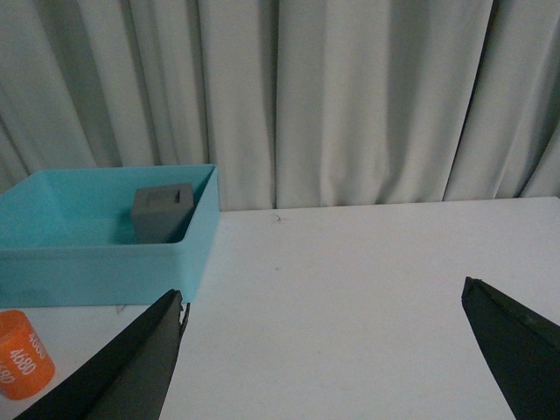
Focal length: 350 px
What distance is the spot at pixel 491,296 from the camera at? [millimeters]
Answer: 89 mm
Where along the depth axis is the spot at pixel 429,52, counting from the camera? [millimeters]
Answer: 508 mm
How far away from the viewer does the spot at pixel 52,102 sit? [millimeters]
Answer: 549 mm
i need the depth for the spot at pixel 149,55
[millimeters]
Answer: 502 mm
